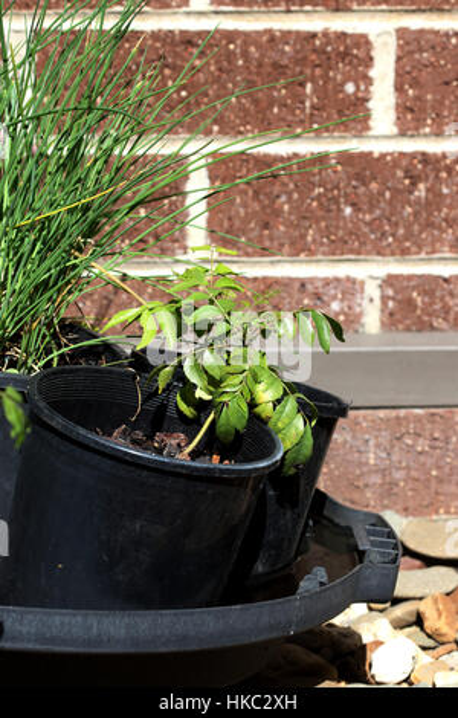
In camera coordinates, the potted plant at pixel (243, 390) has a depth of 77.1 cm.
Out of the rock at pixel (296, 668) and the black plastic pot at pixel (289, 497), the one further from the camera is the rock.
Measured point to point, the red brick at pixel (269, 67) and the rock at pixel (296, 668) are 43.9 cm apart.
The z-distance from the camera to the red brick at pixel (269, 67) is 109.5 cm.
